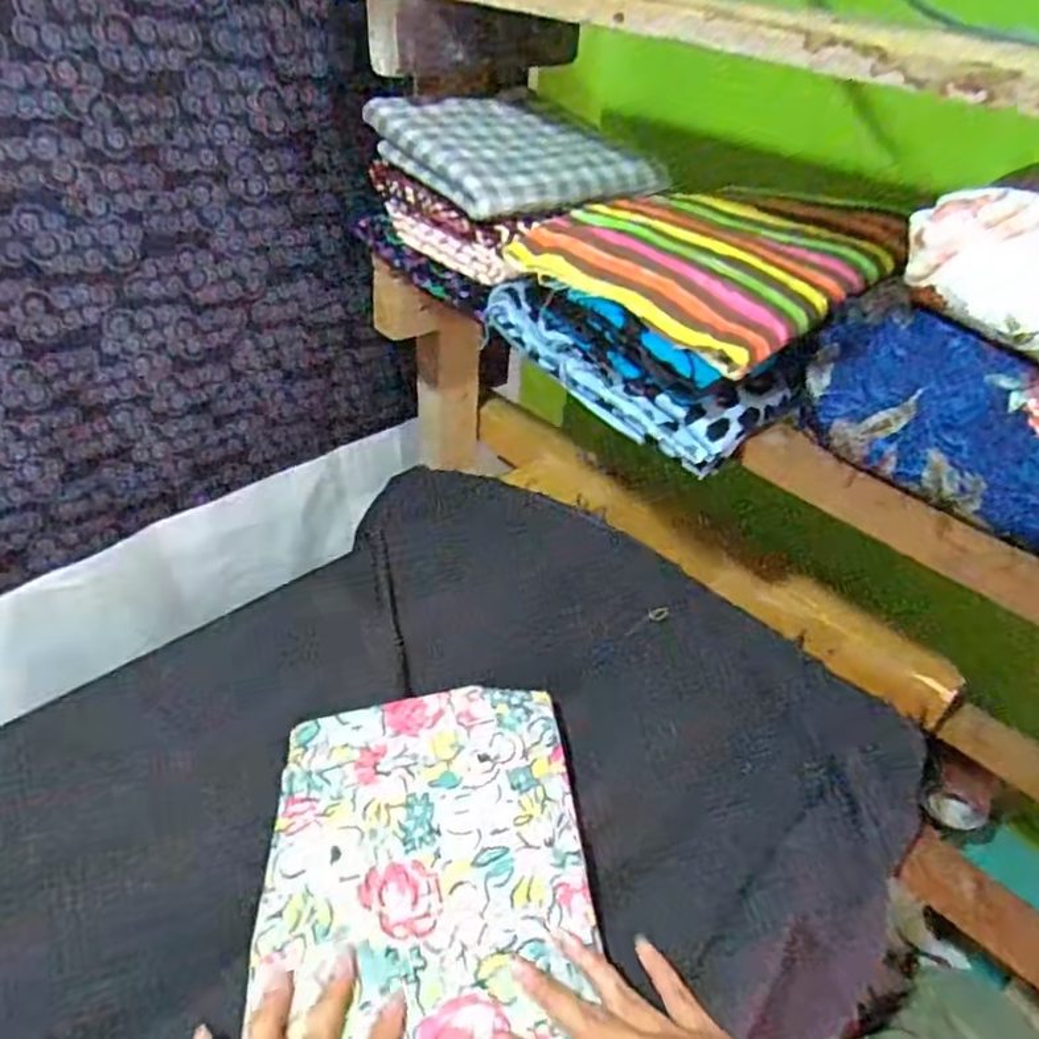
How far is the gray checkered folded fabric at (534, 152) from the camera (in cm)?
62.0
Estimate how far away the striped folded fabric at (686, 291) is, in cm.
54.5
